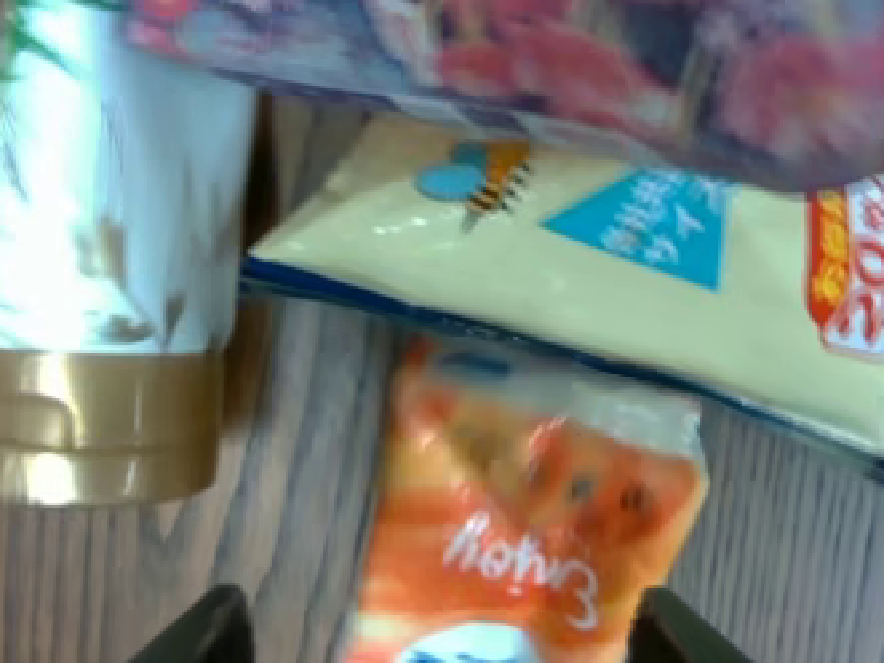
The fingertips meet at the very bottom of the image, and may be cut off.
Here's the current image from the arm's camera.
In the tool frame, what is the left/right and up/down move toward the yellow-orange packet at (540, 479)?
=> Right by 19mm, down by 20mm.
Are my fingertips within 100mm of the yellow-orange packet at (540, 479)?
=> Yes.
